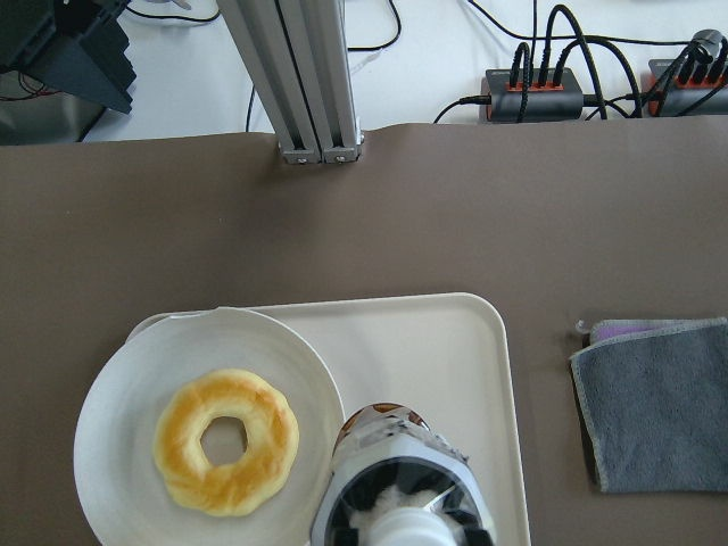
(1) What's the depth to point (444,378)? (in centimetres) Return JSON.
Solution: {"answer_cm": 41.8}
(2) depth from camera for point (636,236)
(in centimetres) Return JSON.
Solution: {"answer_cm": 43.7}
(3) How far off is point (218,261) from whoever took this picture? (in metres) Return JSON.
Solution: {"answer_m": 0.447}
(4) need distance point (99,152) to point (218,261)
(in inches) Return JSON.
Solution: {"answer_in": 6.0}
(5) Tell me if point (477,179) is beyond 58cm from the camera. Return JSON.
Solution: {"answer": false}
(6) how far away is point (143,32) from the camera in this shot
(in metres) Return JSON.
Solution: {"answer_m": 0.619}
